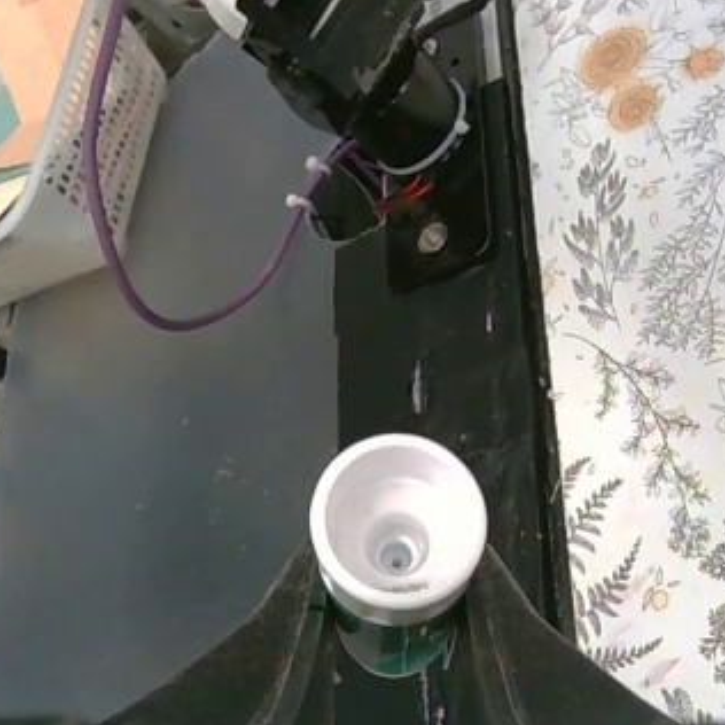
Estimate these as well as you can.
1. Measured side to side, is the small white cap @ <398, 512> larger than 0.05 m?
Nope
